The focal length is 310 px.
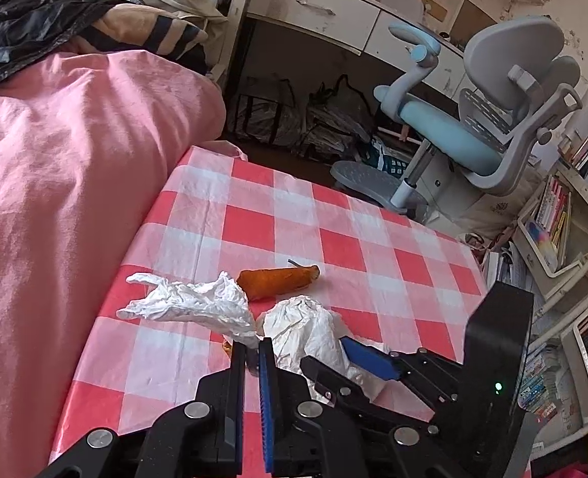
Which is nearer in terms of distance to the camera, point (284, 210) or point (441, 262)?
point (284, 210)

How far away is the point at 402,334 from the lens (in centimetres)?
31.1

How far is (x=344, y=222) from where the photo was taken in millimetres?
407

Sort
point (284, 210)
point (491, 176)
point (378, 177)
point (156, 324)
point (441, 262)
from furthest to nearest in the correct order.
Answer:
point (378, 177)
point (491, 176)
point (441, 262)
point (284, 210)
point (156, 324)

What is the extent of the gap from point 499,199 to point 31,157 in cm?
113.0

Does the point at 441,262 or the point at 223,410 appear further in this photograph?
the point at 441,262

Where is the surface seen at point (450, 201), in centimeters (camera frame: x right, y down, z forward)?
(57.4, -14.5, 104.4)

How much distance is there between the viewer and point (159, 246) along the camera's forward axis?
0.874ft

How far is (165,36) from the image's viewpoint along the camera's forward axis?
48.3cm

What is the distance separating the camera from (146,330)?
0.686ft

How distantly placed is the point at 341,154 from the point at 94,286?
134.6 centimetres

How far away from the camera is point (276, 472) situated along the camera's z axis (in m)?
0.062

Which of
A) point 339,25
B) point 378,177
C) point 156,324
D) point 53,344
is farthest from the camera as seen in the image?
point 378,177

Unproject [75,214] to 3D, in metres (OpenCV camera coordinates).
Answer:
(-0.178, -0.025, 0.213)

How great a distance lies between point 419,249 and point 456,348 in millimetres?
159

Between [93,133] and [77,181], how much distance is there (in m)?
0.079

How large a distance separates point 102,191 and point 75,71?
0.854ft

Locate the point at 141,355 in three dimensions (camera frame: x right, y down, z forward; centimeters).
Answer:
(-10.8, 8.3, 19.4)

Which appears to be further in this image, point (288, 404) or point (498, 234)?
point (498, 234)

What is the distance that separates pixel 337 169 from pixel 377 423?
3.212ft

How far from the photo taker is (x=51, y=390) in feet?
0.461

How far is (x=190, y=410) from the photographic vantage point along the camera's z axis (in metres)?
0.070

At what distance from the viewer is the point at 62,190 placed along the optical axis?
21.4cm
